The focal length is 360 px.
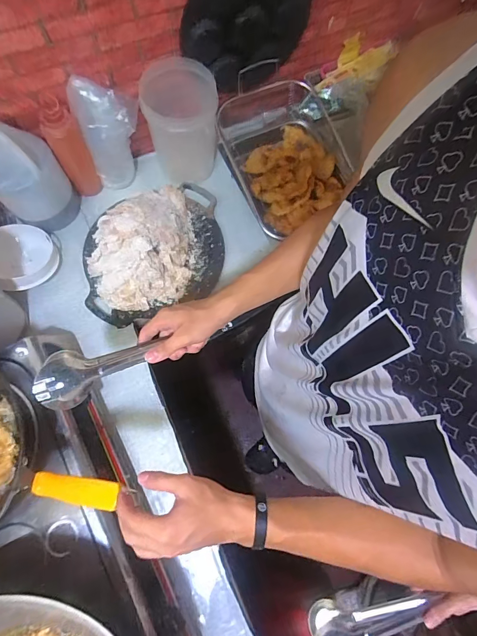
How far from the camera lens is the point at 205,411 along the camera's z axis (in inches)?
55.58

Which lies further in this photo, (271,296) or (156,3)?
(156,3)

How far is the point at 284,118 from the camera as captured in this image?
90.6 centimetres

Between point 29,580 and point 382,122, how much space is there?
1.249 metres

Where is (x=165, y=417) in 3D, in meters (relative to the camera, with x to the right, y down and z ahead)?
(-0.157, 0.212, 0.759)

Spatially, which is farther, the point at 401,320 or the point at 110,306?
the point at 110,306

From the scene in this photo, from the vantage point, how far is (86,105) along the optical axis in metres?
0.681

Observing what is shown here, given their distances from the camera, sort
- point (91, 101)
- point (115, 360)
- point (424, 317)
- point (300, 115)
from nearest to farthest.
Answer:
point (424, 317)
point (115, 360)
point (91, 101)
point (300, 115)

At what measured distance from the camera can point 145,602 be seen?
590 millimetres

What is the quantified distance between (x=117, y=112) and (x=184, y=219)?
26.3 centimetres

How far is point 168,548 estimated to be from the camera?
14.55 inches

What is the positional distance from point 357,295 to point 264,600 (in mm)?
1129

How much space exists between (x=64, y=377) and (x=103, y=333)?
38.6 cm

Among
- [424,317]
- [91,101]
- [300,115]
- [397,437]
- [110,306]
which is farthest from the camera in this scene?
[300,115]

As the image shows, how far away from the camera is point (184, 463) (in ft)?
2.373

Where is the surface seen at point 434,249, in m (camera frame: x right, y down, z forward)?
(0.123, -0.043, 0.222)

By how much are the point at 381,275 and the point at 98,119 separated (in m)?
0.694

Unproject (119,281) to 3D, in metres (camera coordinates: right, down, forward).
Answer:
(-0.265, -0.081, 0.791)

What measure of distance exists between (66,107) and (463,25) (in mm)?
1000

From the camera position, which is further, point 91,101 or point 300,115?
point 300,115

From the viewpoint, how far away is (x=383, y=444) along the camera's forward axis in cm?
31.1

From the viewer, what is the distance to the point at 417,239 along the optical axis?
234 mm

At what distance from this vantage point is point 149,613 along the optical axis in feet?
1.908
